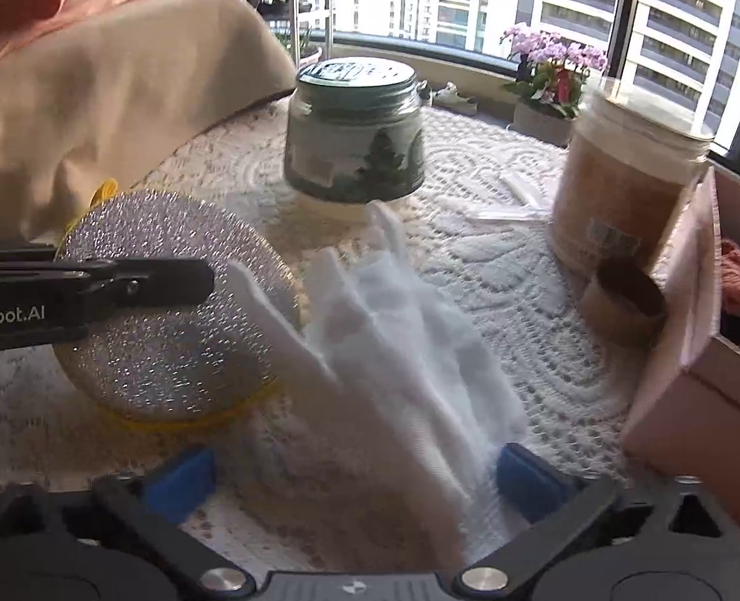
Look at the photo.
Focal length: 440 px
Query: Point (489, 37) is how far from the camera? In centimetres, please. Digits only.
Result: 184.1
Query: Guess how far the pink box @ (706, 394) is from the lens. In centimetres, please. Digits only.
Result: 11.6
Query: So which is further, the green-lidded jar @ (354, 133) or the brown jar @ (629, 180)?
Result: green-lidded jar
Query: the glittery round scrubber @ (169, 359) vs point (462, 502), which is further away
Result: glittery round scrubber @ (169, 359)
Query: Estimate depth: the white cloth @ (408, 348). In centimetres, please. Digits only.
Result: 12.5
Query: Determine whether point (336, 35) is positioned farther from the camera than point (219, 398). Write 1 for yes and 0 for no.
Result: 1
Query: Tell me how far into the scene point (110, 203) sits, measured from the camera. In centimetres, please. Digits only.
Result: 15.3
